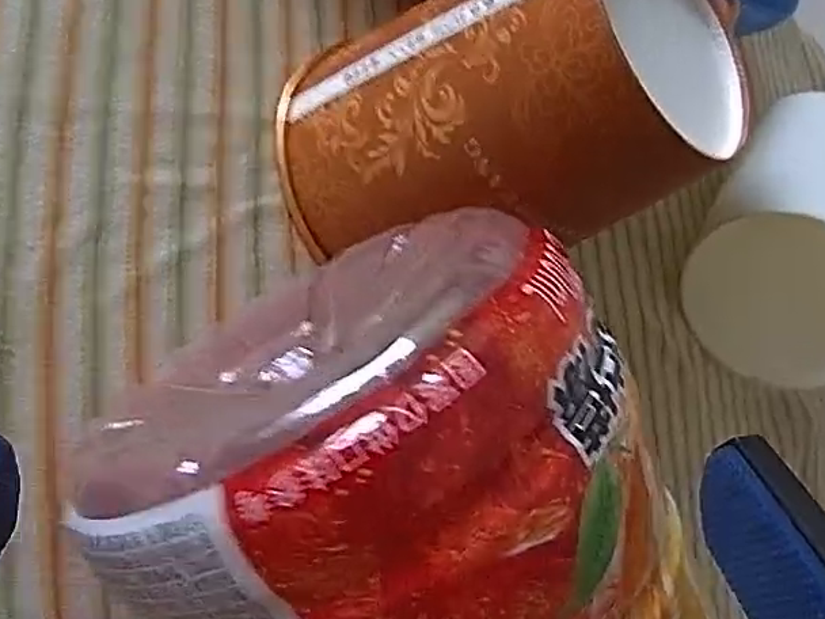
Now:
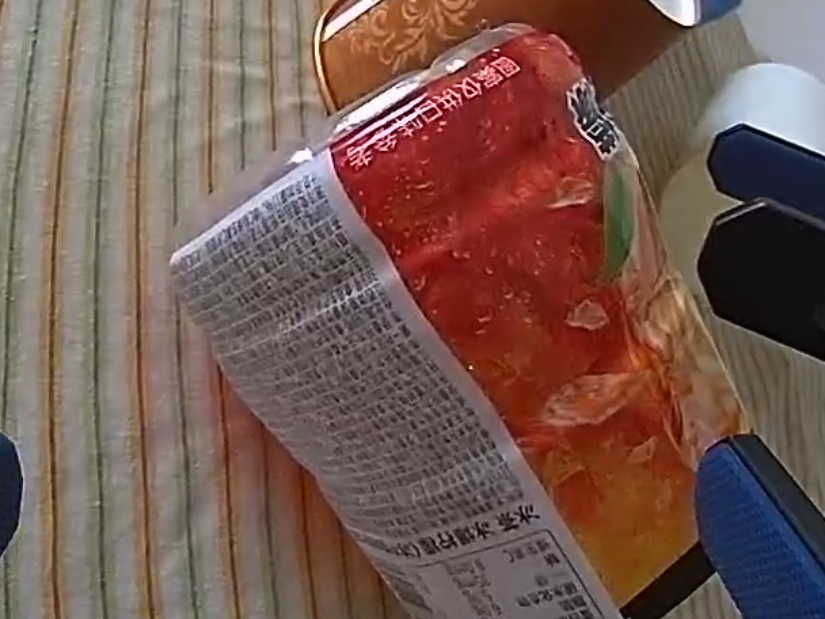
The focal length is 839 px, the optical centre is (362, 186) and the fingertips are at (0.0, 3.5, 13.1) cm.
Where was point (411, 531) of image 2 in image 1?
out of view
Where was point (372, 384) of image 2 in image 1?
out of view
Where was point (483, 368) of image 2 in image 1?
out of view
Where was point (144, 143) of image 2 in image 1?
[57, 295]
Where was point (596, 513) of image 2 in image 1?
out of view
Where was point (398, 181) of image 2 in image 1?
[304, 543]
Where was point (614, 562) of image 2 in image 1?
out of view
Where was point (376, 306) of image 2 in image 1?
out of view
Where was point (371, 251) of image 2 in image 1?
[273, 609]
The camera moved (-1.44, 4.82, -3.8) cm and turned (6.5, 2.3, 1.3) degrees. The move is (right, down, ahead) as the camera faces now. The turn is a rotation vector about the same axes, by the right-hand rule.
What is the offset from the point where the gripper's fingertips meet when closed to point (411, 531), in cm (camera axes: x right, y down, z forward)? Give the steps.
In image 1: out of view, so can't triangulate
Depth by eye ≈ 13.3 cm
Right of the camera ≈ 0.8 cm
Down from the camera ≈ 5.8 cm
Offset = (right, down, depth) - fingertips = (0.8, 5.8, 13.3) - (0.0, 3.5, 13.1) = (0.8, 2.3, 0.2) cm
Would the fingertips close on that exact spot? no
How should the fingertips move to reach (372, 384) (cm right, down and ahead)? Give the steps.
In image 1: out of view, so can't triangulate
Depth by eye ≈ 12.6 cm
Right of the camera = (x - centre x) * depth / focal length = (372 - 362) * 12.6 / 839 = 0.2 cm
Down from the camera = (y - centre y) * depth / focal length = (384 - 186) * 12.6 / 839 = 3.0 cm
Offset = (right, down, depth) - fingertips = (0.2, 3.0, 12.6) - (0.0, 3.5, 13.1) = (0.2, -0.5, -0.5) cm
Would the fingertips close on that exact spot? yes
